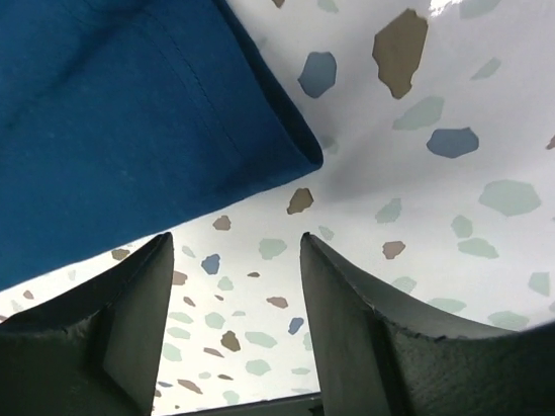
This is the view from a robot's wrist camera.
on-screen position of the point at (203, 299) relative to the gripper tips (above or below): Below.
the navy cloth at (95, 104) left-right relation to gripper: Left.
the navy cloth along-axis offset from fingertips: 4.3 centimetres.
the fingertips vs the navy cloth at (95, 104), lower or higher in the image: Lower.
